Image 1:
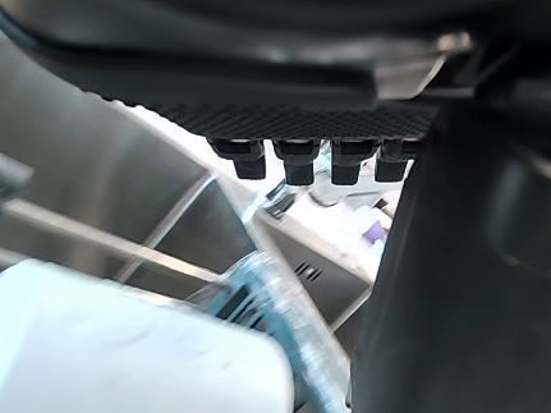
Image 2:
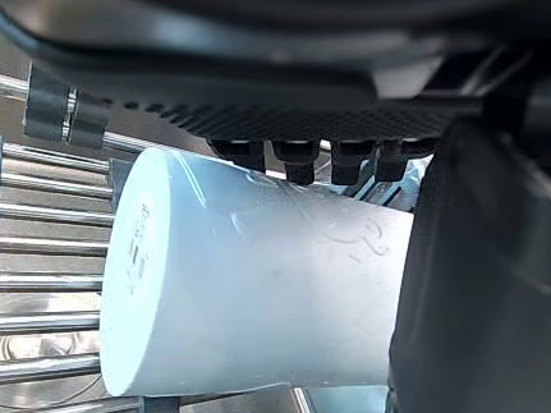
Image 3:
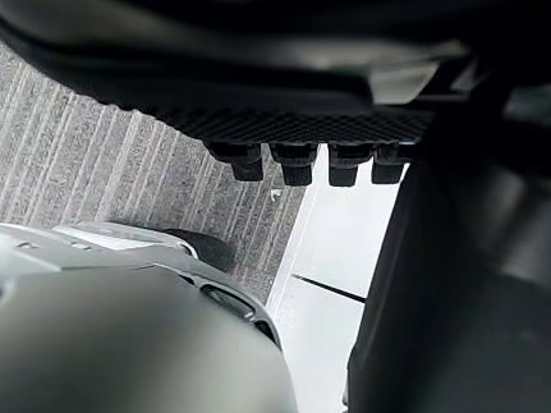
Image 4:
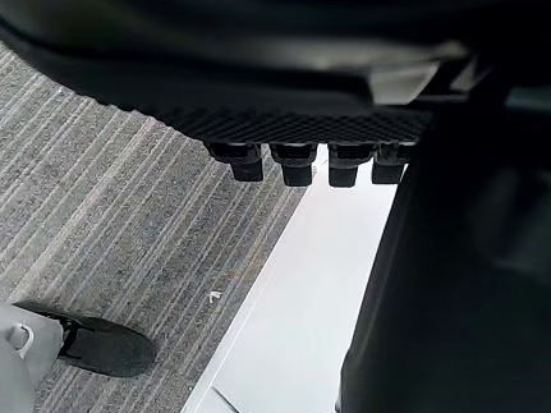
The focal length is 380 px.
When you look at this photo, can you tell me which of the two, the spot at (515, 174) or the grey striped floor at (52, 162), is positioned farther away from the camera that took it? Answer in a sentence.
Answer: It would be the grey striped floor at (52, 162).
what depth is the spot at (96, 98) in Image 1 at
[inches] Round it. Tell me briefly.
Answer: 14 inches or so.
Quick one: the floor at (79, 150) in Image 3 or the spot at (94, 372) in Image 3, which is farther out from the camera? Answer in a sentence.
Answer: The floor at (79, 150) in Image 3 is the farther one.
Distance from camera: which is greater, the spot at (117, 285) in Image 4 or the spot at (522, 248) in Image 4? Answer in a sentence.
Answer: The spot at (117, 285) in Image 4 is further away.
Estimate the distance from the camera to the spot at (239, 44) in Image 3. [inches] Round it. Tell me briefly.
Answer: 2 inches, roughly.
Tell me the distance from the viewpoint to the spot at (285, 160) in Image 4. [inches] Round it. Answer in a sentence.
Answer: The depth is 5 inches.
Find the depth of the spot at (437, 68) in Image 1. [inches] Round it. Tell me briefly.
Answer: Roughly 2 inches from the viewpoint.
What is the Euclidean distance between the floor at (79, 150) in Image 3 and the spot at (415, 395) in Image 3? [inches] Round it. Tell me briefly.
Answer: Around 25 inches.
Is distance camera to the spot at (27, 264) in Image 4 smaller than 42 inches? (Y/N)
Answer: Y
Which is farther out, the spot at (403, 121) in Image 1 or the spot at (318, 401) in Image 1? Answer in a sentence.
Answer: The spot at (318, 401) in Image 1 is the more distant one.
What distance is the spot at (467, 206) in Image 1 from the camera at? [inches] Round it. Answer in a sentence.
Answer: The camera is 2 inches from the spot at (467, 206) in Image 1.
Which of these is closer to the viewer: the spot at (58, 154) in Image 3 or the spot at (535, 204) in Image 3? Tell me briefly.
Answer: The spot at (535, 204) in Image 3, it seems.
